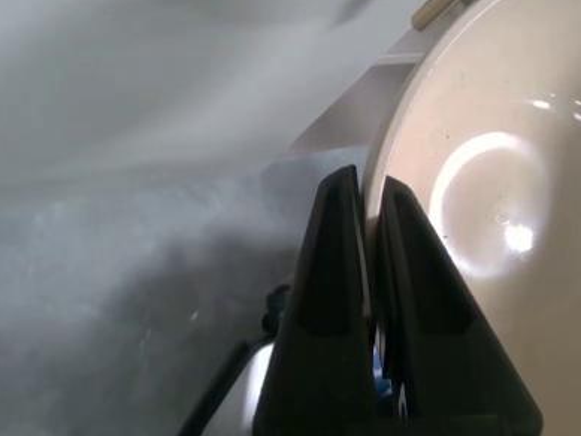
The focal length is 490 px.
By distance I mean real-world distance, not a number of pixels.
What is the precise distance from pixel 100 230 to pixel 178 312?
16.1 centimetres

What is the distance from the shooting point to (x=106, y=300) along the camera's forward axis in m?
0.706

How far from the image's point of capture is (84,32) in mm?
190

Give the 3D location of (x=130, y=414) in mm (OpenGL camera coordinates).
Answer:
(-220, -272, -697)

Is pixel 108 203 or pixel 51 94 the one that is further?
pixel 108 203

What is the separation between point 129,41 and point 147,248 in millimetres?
556

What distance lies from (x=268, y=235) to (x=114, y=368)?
0.958 ft

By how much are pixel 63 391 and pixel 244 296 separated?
0.893 feet

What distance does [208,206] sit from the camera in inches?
30.33

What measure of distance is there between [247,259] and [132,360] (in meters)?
0.218

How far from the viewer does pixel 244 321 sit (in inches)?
30.22

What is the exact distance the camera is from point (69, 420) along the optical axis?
0.673 m

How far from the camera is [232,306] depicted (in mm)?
764

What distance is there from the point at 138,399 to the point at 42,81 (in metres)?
0.580

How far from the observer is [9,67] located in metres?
0.205

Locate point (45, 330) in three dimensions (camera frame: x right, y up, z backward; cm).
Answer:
(-32.4, -15.0, -67.7)

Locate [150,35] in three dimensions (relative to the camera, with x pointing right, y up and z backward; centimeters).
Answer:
(-5.8, 7.6, -20.7)

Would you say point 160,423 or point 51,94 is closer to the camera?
point 51,94

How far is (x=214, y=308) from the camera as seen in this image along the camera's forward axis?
755mm

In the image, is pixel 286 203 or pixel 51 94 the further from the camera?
pixel 286 203

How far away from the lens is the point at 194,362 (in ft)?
2.415
